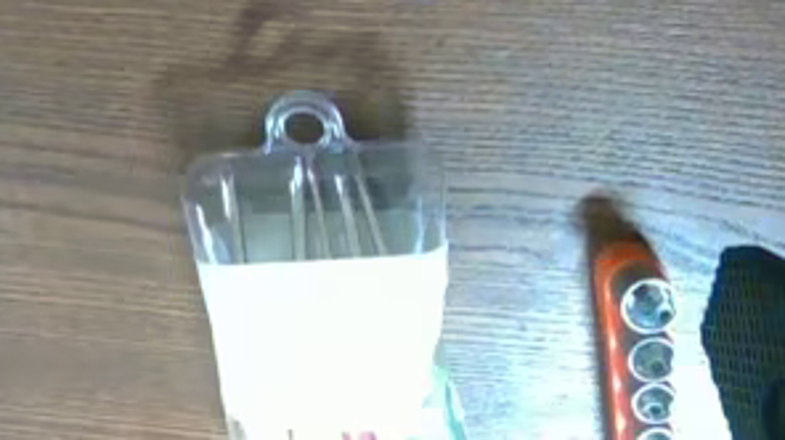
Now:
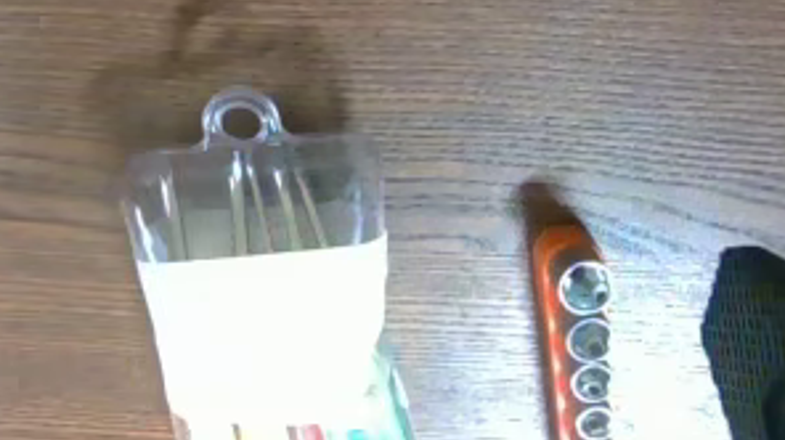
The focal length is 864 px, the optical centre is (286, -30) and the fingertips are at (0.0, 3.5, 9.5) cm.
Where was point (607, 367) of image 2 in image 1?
[669, 388]
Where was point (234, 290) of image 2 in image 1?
[295, 294]
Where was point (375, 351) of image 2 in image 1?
[432, 362]
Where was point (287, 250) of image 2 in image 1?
[347, 256]
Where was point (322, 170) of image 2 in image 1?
[383, 178]
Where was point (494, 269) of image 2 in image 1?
[554, 283]
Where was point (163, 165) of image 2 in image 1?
[224, 168]
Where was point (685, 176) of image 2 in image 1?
[754, 195]
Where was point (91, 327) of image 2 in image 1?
[147, 325]
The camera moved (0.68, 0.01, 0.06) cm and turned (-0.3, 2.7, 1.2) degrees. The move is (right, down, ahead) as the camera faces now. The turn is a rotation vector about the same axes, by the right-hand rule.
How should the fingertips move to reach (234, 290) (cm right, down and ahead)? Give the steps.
Same point in image 1: (295, 294)
Lens distortion: small
With the camera's turn undone = (295, 294) rotated by (0.3, -2.7, -1.2) degrees = (261, 289)
Disparity in x = 261 - 234 = 27 px
Pixels from centre = 261 - 286 = -25 px
Depth = (focal length · move right - pixels from centre · move ahead) / disparity = (864 · 0.68 - (-25) · 0.06) / 27 = (587.52 - (-1.5)) / 27 = 589.02 / 27 = 21.8 cm
Right of the camera = (x - centre x) · depth / focal length = (234 - 286) · 21.8 / 864 = -1.3 cm
Down from the camera = (y - centre y) · depth / focal length = (290 - (-30)) · 21.8 / 864 = 8.1 cm
From the fingertips = (right, down, depth) - fingertips = (-1.3, 8.1, 21.8) - (0.0, 3.5, 9.5) = (-1.3, 4.6, 12.3) cm
Between the fingers? no
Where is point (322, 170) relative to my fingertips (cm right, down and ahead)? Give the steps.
Same point in image 1: (383, 178)
Lens distortion: small
With the camera's turn undone = (383, 178) rotated by (0.3, -2.7, -1.2) degrees = (346, 171)
Disparity in x = 346 - 322 = 24 px
Pixels from centre = 346 - 286 = 60 px
Depth = (focal length · move right - pixels from centre · move ahead) / disparity = (864 · 0.68 - 60 · 0.06) / 24 = (587.52 - 3.6) / 24 = 583.92 / 24 = 24.3 cm
Right of the camera = (x - centre x) · depth / focal length = (322 - 286) · 24.3 / 864 = 1.0 cm
Down from the camera = (y - centre y) · depth / focal length = (170 - (-30)) · 24.3 / 864 = 5.6 cm
From the fingertips = (right, down, depth) - fingertips = (1.0, 5.6, 24.3) - (0.0, 3.5, 9.5) = (1.0, 2.1, 14.8) cm
Between the fingers? no
